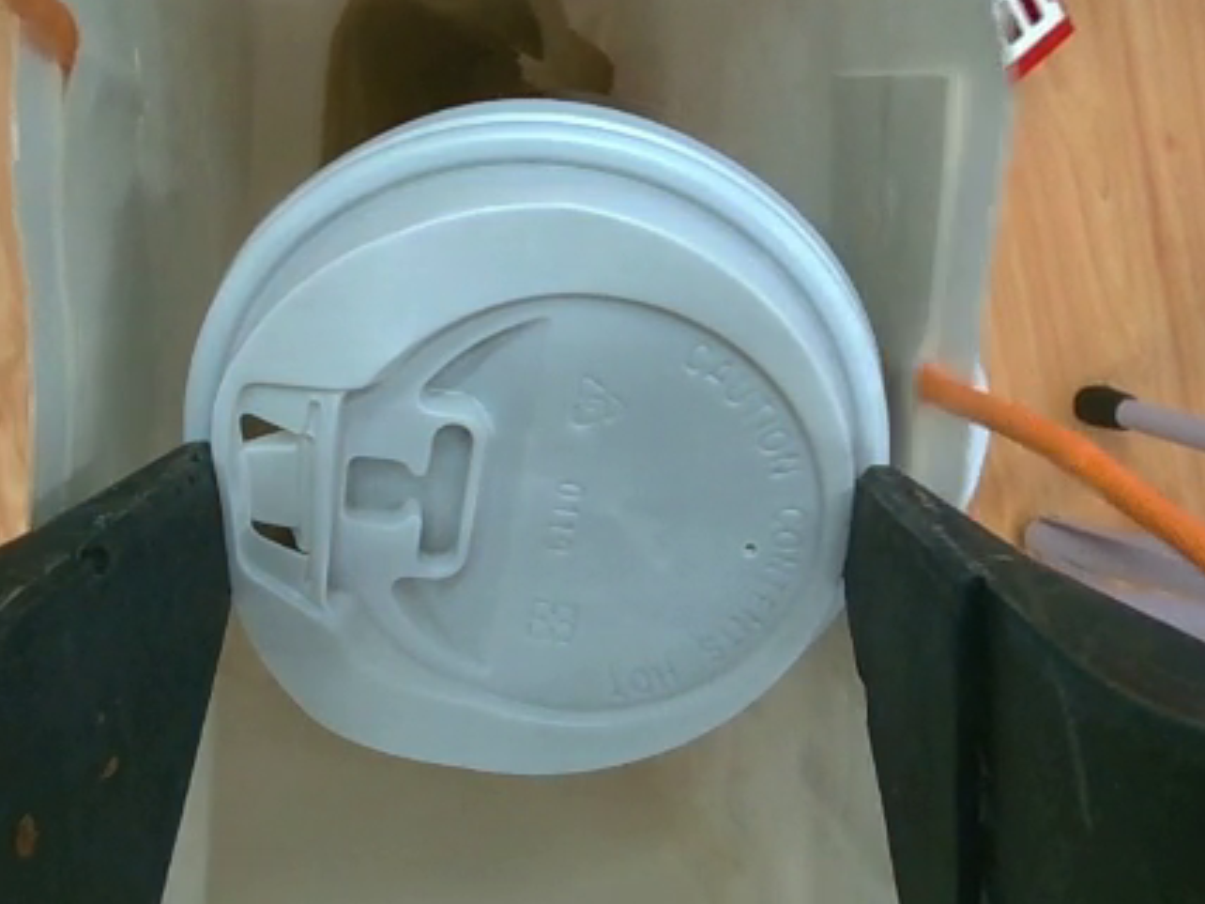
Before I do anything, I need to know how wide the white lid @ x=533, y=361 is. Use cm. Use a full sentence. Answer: The white lid @ x=533, y=361 is approximately 7.7 centimeters in width.
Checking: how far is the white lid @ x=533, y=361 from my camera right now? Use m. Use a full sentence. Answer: The white lid @ x=533, y=361 is at a depth of 0.133 meters.
